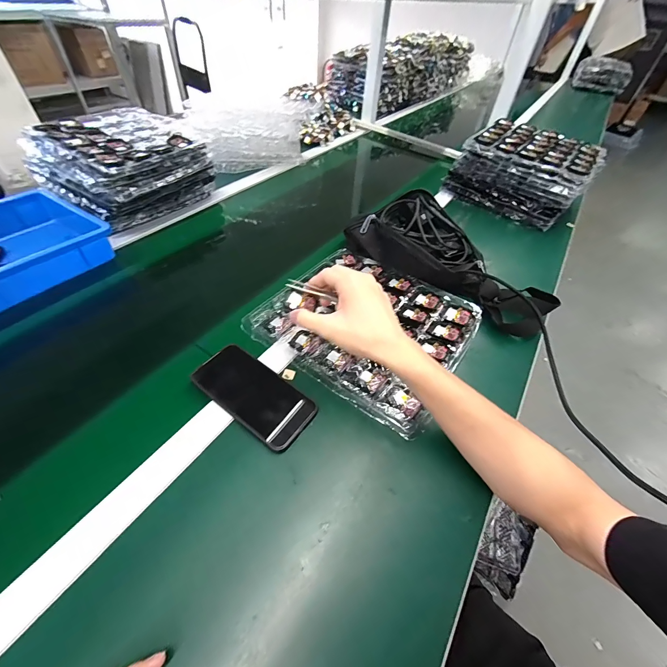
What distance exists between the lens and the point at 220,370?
1.356 feet

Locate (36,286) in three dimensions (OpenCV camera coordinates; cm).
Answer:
(-46.9, -7.4, 50.0)

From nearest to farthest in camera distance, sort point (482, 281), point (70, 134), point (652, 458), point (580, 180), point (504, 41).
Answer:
point (482, 281)
point (70, 134)
point (580, 180)
point (652, 458)
point (504, 41)

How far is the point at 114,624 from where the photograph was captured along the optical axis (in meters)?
0.270

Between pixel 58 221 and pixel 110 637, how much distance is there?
0.717 metres

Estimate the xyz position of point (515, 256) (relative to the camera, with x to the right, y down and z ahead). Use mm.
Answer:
(482, -205, 838)

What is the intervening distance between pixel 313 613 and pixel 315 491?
100mm

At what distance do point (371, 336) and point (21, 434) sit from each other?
959 millimetres

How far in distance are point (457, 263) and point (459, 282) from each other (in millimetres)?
34

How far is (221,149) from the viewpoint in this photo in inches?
32.44

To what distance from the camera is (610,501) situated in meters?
0.306

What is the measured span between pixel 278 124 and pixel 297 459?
2.722 ft

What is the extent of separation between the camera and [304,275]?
21.61 inches

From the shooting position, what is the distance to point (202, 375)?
41.2 cm

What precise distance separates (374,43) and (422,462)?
127.4cm

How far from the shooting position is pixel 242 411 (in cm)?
38.6

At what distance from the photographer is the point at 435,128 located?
1.798 m

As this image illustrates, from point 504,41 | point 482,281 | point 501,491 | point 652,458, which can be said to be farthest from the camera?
point 504,41

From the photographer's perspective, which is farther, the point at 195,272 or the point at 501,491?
the point at 195,272

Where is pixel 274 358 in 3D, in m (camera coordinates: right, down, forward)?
(-0.084, 0.035, 0.456)

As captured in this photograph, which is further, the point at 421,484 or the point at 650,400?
the point at 650,400

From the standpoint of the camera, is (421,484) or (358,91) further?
(358,91)

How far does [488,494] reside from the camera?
0.346 m
